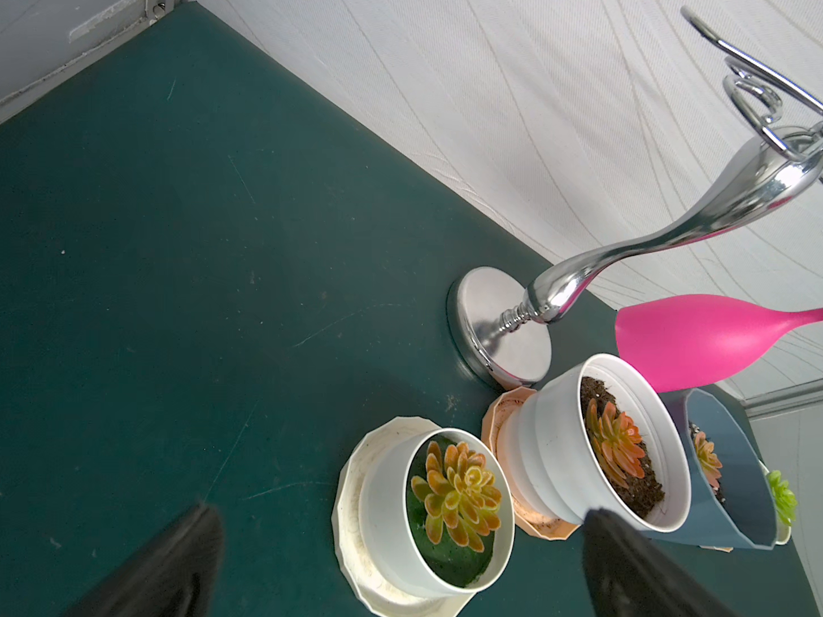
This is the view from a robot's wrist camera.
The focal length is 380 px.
find the forward offset of the low white pot at (383, 502) from the fingertips along the gripper's axis
In m, please. Tell me briefly. 0.10 metres ahead.
find the forward offset of the blue-grey faceted pot at (714, 530) from the fingertips along the gripper's axis
In m, please. Tell me briefly. 0.15 metres ahead.
How far do I need to slide sideways to line up with the blue-grey faceted pot at (714, 530), in m? Tell me briefly. Close to 0.27 metres right.
Should the end effector go left or right so it's aligned with the low white pot at (383, 502)? Tell me briefly. Left, as far as I can tell.
As the gripper's camera sees it, which way, up or down, to aim at the blue-grey faceted pot at (714, 530)? Tell me briefly. The answer is down.
